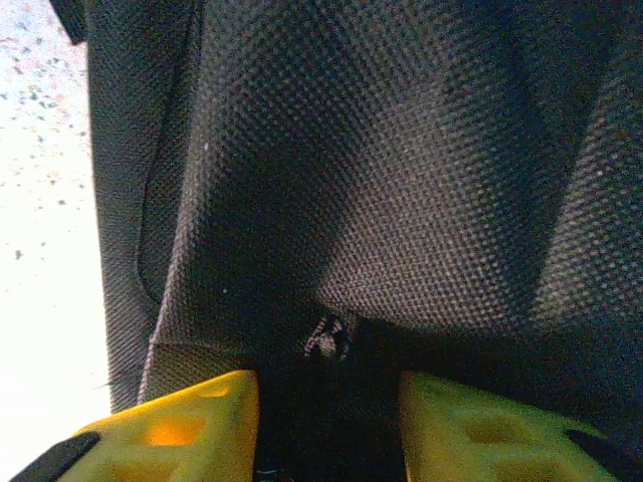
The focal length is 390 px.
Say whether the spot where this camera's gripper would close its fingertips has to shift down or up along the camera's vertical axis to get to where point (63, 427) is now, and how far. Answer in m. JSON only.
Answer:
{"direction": "down", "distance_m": 0.042}

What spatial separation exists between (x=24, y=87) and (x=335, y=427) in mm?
163

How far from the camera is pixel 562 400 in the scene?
73 millimetres

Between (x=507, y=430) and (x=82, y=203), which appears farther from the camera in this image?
(x=82, y=203)

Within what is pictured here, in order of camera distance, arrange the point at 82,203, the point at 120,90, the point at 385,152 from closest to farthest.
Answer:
the point at 385,152 < the point at 120,90 < the point at 82,203

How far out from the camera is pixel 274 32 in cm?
5.4

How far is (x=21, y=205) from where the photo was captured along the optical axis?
15.2cm

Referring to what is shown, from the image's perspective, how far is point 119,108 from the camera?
0.284 feet

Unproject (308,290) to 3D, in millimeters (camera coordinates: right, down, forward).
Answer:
(-3, 9, 79)

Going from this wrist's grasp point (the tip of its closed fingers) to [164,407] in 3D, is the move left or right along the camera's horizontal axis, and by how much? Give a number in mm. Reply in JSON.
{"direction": "left", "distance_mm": 31}

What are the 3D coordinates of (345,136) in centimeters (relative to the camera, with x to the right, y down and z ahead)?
(0.3, -1.7, 6.1)

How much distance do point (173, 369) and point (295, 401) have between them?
1.12 inches

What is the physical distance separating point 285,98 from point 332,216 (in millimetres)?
21

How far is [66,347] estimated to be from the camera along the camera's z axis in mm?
159

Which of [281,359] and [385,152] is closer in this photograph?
[385,152]

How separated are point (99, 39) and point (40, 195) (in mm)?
96

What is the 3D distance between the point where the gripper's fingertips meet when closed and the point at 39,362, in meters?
0.14

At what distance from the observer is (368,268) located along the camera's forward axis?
0.07m

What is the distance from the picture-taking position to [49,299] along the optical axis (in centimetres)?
15.7

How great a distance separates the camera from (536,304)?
0.06 metres

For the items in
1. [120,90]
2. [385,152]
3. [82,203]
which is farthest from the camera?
[82,203]

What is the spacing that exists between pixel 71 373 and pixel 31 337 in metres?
0.02

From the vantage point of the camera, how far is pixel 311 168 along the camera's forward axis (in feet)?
0.21

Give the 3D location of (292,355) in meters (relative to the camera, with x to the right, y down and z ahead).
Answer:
(-0.007, 0.024, 0.086)

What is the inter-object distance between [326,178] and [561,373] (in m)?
0.05

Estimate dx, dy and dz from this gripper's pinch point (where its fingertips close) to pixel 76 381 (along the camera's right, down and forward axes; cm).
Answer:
(-10.3, 2.2, 6.7)

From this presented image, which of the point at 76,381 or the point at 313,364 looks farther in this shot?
the point at 76,381
